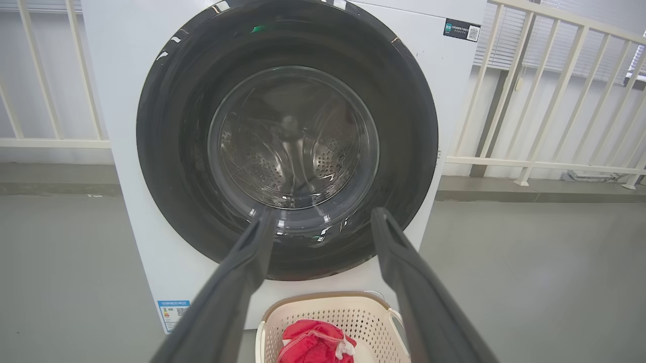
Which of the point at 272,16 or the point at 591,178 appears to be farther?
the point at 591,178

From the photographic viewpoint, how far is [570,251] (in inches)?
39.03

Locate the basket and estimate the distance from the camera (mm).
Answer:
(323, 303), 556 mm

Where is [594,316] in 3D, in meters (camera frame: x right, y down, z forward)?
(0.816, 0.431, 0.685)

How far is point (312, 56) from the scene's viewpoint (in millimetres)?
357

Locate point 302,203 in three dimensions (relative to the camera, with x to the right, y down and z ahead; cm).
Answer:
(-4.3, 6.2, 51.0)

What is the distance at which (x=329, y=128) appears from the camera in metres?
0.45

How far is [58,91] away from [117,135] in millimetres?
1024

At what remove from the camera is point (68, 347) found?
518 mm

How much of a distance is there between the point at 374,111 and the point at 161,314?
618mm

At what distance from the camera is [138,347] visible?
1.771ft

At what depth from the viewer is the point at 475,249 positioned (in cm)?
98.3

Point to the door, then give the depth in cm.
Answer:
(287,135), 45.3 cm

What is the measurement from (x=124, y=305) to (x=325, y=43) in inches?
31.99

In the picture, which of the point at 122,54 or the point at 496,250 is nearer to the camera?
the point at 122,54

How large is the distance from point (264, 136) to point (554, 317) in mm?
955

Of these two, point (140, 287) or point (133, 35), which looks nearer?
point (133, 35)

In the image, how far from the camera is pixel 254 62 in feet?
1.16

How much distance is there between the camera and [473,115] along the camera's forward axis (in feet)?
4.70
